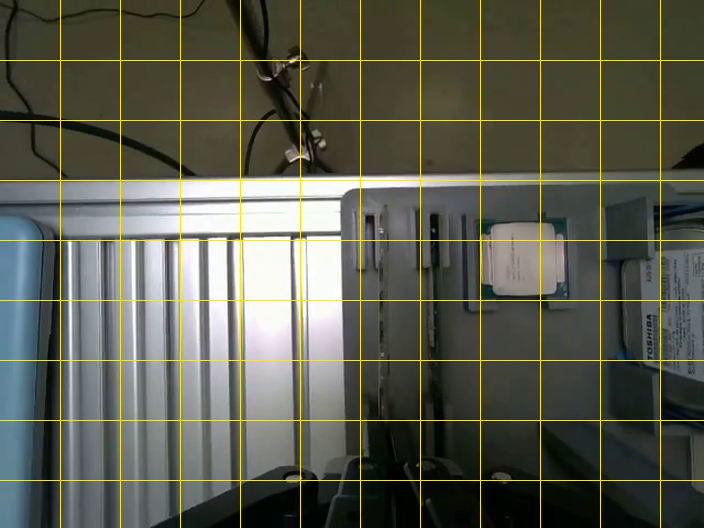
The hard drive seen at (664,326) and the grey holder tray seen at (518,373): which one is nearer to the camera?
the hard drive
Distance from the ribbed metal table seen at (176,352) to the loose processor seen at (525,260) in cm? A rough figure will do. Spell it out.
twenty-two centimetres
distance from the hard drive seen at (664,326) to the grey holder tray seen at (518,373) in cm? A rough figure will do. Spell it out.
eight centimetres
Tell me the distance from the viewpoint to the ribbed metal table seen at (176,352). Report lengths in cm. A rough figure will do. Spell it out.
twenty-seven centimetres
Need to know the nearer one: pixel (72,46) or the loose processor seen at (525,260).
the loose processor seen at (525,260)
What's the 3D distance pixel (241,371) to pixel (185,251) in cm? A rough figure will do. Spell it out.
eight centimetres
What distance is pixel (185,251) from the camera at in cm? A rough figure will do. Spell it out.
twenty-seven centimetres
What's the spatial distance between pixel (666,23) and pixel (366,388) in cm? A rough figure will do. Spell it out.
one hundred forty-three centimetres
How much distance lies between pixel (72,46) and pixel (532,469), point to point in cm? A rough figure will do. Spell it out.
one hundred forty centimetres
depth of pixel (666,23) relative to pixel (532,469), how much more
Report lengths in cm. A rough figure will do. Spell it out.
ninety centimetres
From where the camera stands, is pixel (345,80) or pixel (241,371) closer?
pixel (241,371)
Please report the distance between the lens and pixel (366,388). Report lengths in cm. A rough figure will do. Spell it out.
twenty-six centimetres
